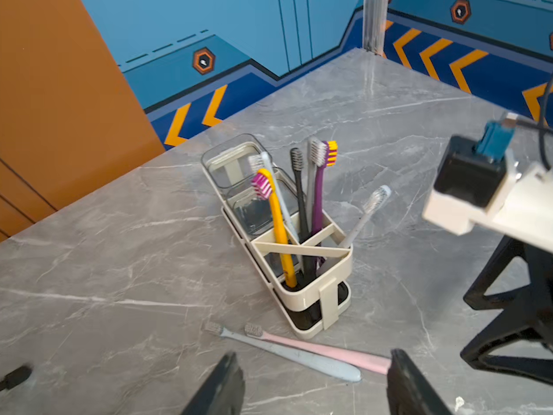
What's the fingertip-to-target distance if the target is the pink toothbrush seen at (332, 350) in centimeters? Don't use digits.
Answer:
Twenty-six centimetres.
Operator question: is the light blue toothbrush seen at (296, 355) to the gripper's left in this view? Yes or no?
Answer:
Yes.
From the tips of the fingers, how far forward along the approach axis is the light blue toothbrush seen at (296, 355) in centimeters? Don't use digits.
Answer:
Sixteen centimetres.
